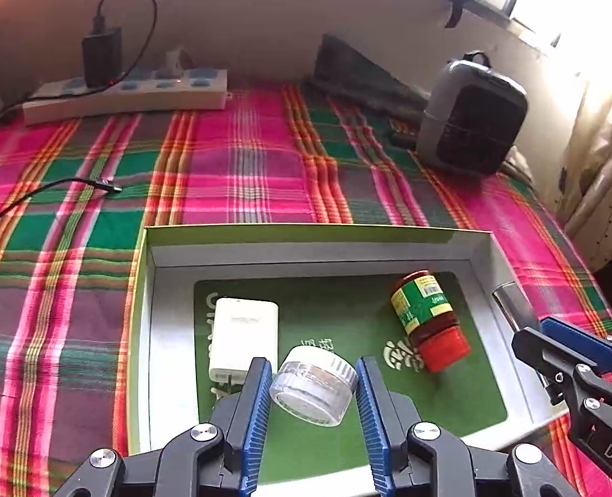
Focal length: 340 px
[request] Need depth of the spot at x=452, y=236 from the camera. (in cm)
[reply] 23.0 centimeters
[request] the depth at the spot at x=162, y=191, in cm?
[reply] 24.5 centimeters
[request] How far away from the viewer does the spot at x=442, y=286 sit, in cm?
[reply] 23.5 centimeters
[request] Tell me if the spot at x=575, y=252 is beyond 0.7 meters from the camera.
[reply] nope
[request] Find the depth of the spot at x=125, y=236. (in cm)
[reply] 20.9 centimeters
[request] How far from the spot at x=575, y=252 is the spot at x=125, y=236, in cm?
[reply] 49.4 centimeters
